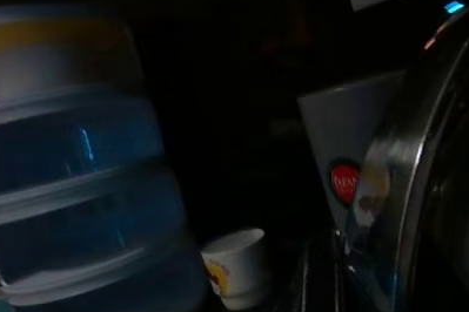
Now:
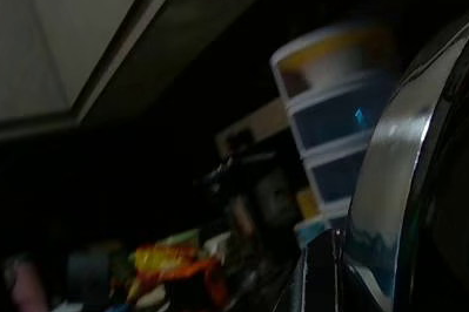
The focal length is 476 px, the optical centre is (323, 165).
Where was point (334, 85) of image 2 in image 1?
[30, 99]
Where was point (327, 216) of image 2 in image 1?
[11, 299]
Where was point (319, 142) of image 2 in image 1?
[1, 188]
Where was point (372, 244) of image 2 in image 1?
on the gripper
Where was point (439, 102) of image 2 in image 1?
on the gripper
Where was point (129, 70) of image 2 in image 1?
out of view
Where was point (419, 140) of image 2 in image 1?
moved
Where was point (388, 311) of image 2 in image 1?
on the gripper
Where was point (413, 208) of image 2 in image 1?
on the gripper
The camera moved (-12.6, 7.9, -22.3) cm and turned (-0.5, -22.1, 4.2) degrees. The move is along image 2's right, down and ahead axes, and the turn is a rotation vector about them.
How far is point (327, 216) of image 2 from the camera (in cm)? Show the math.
In image 1: (11, 299)
Lens distortion: small
With the camera's turn undone = (11, 299) rotated by (0.5, 22.1, -4.2) degrees = (238, 289)
Shift in x = 238 − 327 = -89 px
Pixels from centre = 238 − 323 = -85 px
Depth = (focal length × move right − pixels from centre × move ahead) / shift = (476 × (-12.6) − (-85) × (-22.3)) / (-89) = (-5997.6 − 1895.5) / (-89) = -7893.1 / (-89) = 88.7 cm
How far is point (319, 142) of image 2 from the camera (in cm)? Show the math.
In image 1: (1, 188)
Lens distortion: small
With the camera's turn undone = (1, 188) rotated by (0.5, 22.1, -4.2) degrees = (224, 194)
Shift in x = 224 − 319 = -95 px
Pixels from centre = 224 − 323 = -99 px
Depth = (focal length × move right − pixels from centre × move ahead) / shift = (476 × (-12.6) − (-99) × (-22.3)) / (-95) = (-5997.6 − 2207.7) / (-95) = -8205.3 / (-95) = 86.4 cm
